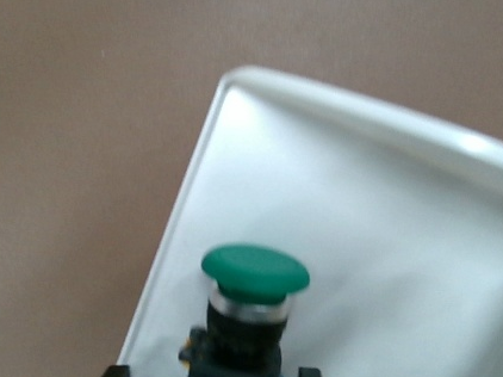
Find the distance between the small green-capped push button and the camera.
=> Roughly 16.9 cm.
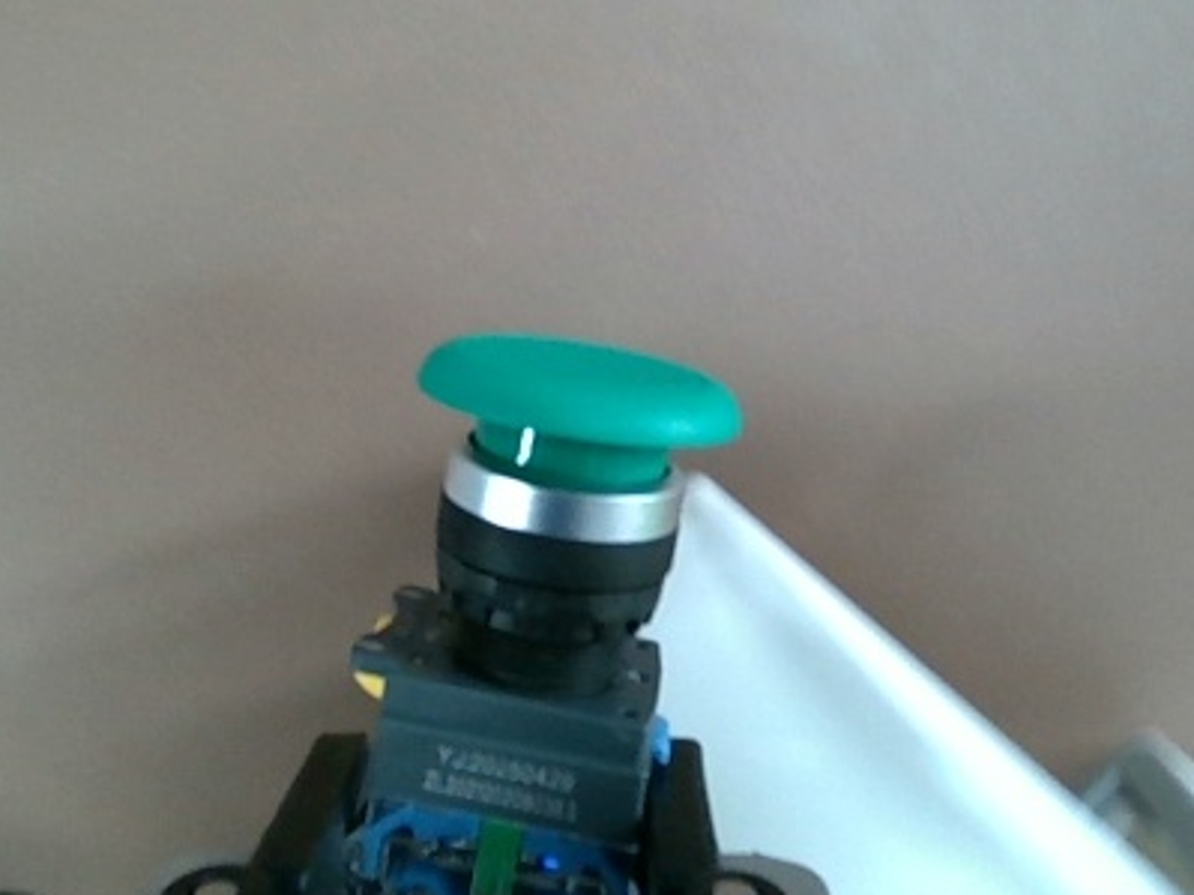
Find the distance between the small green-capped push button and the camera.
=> Roughly 13.0 cm.
